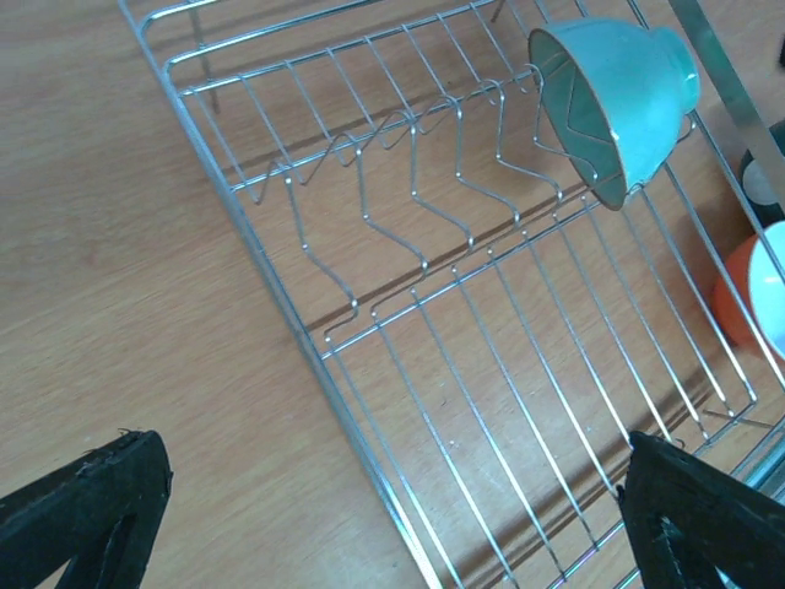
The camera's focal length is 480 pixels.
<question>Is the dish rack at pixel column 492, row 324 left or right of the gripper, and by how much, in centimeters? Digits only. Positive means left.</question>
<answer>-6.8</answer>
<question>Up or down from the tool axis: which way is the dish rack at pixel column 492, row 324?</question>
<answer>down</answer>
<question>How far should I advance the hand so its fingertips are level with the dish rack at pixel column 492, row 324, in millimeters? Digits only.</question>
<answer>222</answer>
